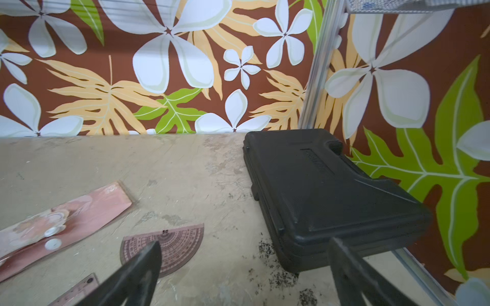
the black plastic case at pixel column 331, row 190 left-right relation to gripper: Right
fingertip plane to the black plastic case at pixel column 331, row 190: 0.115 metres
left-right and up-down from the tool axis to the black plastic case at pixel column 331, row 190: 0.111 metres right, 0.052 metres down
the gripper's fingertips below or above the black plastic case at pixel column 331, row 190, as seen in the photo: Below
